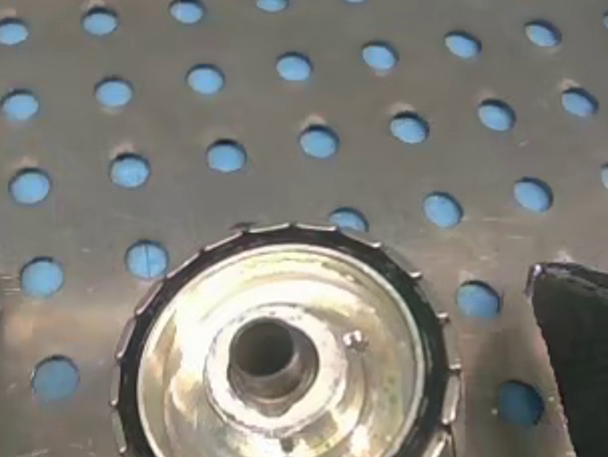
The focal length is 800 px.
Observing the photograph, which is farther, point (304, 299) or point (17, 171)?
point (17, 171)

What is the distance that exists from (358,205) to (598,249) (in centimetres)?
3.9

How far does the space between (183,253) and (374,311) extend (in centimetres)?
3.5

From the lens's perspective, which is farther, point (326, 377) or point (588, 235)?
point (588, 235)

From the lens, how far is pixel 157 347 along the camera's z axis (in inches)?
3.78

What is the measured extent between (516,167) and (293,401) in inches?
2.68

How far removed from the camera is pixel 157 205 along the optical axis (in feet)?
0.408

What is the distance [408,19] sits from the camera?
0.153 m

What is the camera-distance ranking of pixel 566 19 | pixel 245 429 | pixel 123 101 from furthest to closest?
1. pixel 566 19
2. pixel 123 101
3. pixel 245 429

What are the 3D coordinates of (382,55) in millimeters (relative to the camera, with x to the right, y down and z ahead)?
(14, -32, 148)

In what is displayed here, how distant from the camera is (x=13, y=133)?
0.412ft

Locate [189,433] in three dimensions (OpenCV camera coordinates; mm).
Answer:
(-13, 24, 92)

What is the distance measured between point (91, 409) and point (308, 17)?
0.082 metres

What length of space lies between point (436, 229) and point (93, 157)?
5.6 cm

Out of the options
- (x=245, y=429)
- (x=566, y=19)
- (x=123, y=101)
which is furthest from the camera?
(x=566, y=19)

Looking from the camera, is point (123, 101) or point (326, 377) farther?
point (123, 101)

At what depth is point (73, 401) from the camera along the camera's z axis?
4.23 inches

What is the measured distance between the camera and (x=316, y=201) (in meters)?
0.130

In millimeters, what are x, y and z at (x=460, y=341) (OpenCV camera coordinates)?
(22, 17, 123)

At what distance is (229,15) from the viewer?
0.479 ft

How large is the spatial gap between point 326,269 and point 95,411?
3.8cm

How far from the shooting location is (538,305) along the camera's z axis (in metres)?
0.104

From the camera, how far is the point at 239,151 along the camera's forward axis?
133mm
